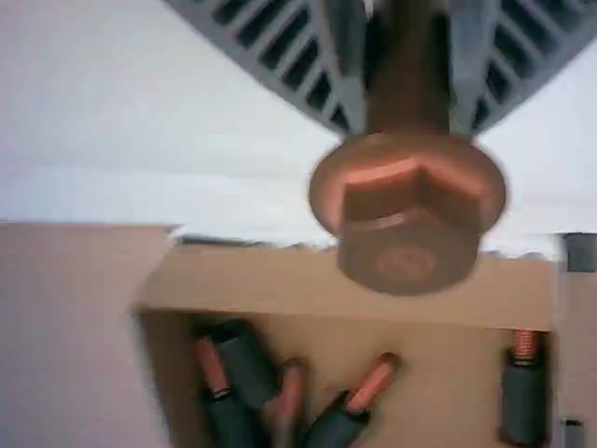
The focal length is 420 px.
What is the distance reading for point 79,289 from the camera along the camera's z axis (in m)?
0.304

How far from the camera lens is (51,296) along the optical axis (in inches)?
11.98

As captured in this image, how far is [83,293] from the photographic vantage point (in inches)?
11.99

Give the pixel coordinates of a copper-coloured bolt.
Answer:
(408, 210)

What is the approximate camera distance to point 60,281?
30.5cm
